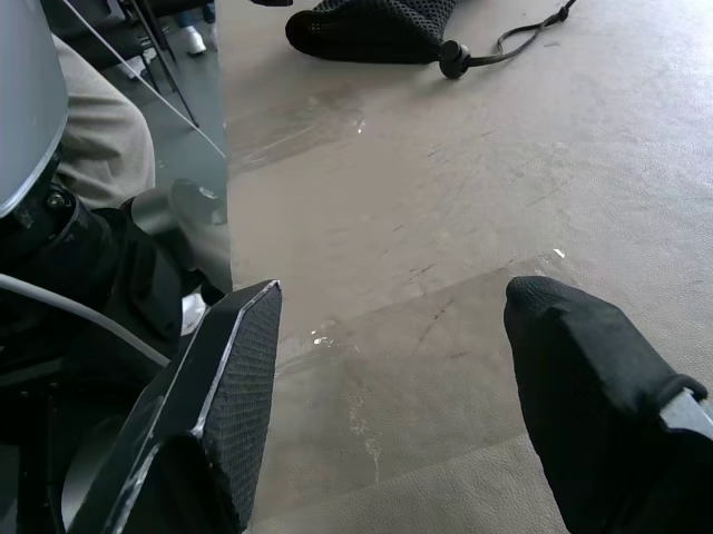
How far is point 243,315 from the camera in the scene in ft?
0.251

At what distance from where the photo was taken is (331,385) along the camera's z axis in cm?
12.6

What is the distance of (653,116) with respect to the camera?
6.65 inches

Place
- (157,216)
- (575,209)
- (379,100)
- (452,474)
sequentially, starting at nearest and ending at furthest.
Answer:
(452,474) → (575,209) → (379,100) → (157,216)

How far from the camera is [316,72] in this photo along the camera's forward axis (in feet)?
0.872

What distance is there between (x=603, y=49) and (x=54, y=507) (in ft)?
1.170

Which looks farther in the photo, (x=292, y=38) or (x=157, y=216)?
(x=157, y=216)

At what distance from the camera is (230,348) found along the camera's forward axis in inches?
2.68

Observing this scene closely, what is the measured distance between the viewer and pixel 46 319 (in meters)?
0.234

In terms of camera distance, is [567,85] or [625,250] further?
[567,85]

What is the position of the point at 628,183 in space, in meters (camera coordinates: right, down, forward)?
(0.094, -0.030, 0.148)

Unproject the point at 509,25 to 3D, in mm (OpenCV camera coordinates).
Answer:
(91, -144, 252)

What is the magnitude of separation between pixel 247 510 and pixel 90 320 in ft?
0.737

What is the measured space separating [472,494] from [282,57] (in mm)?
284

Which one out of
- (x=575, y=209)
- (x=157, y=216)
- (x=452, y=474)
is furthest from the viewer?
(x=157, y=216)

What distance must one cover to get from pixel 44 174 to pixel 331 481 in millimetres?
212

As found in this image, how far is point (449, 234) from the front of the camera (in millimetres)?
152

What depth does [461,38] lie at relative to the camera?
0.253 m

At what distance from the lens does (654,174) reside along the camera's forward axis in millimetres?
148

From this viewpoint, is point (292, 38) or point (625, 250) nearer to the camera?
point (625, 250)

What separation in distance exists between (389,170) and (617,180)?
83 mm

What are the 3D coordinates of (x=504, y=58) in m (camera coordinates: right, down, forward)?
(0.077, -0.110, 0.224)

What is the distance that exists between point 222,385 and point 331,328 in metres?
0.076
